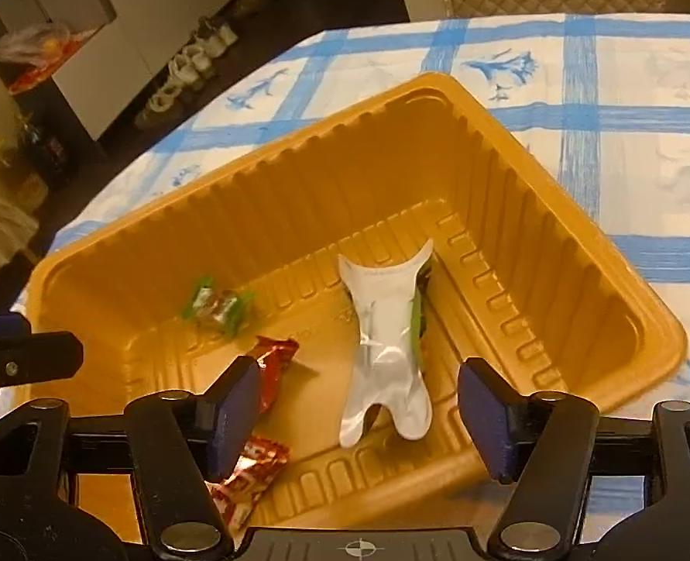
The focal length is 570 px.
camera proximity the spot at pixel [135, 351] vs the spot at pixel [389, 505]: The spot at pixel [389, 505].
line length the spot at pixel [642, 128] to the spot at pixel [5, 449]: 360 mm.
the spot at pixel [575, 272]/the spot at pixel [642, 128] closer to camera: The spot at pixel [575, 272].
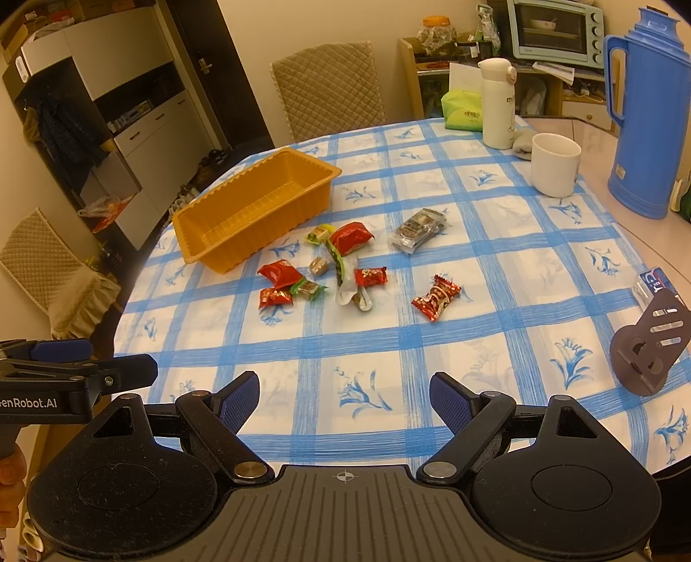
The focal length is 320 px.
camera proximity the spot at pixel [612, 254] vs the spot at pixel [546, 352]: The spot at pixel [546, 352].
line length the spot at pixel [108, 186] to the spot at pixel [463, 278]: 2624 mm.
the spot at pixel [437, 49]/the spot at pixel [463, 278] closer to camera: The spot at pixel [463, 278].
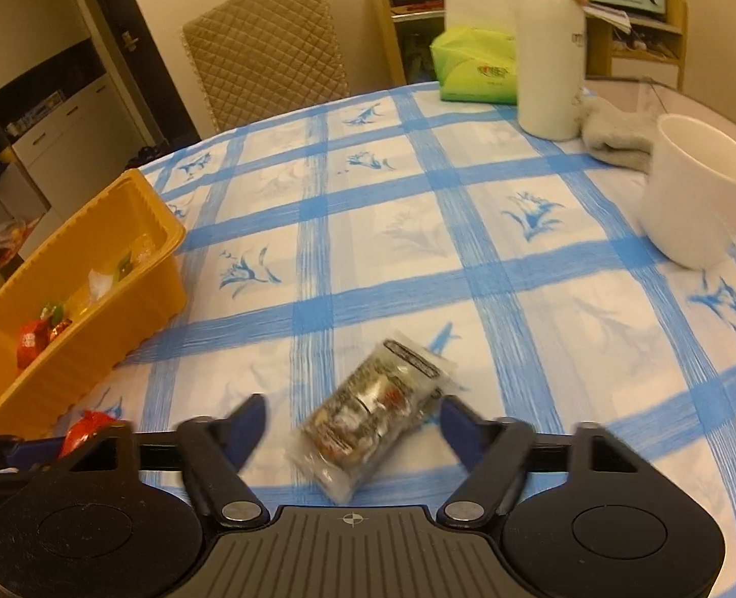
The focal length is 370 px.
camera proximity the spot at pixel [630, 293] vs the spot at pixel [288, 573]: The spot at pixel [288, 573].
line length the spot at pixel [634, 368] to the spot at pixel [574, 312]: 50 mm.
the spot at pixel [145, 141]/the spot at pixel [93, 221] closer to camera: The spot at pixel [93, 221].
